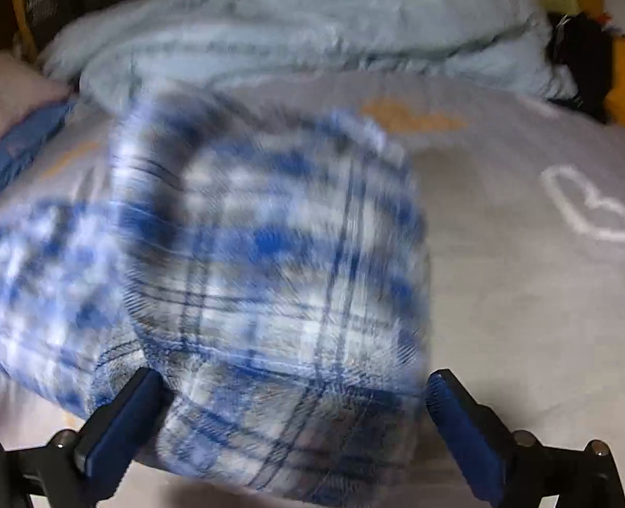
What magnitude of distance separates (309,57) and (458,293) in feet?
1.711

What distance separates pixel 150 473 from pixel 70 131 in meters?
0.848

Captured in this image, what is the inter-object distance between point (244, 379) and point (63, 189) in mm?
434

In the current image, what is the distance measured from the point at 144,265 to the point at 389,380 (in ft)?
0.308

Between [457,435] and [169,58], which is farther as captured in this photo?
[169,58]

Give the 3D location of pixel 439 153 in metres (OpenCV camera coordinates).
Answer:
(0.119, -0.095, 0.270)

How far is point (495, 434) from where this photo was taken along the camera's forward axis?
61 mm

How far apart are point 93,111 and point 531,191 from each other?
0.919 meters

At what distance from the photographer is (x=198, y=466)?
0.078 meters

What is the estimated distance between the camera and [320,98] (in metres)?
0.416

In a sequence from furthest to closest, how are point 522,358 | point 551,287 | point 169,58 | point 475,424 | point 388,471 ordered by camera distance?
1. point 169,58
2. point 551,287
3. point 522,358
4. point 388,471
5. point 475,424

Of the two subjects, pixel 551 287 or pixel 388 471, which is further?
pixel 551 287

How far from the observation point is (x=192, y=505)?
0.308ft

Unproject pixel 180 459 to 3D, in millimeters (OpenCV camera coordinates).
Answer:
(-41, 64, 78)

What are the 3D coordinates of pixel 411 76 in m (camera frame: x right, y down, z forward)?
(0.178, -0.318, 0.481)

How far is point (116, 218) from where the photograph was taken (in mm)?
97

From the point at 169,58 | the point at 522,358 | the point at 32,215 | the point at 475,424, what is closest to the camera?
the point at 475,424

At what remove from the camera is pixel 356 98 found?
404 millimetres

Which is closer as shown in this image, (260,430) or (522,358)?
(260,430)

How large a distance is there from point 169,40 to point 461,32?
0.541 m

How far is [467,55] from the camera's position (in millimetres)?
452

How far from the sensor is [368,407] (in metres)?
0.094

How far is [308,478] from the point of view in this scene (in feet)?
0.265
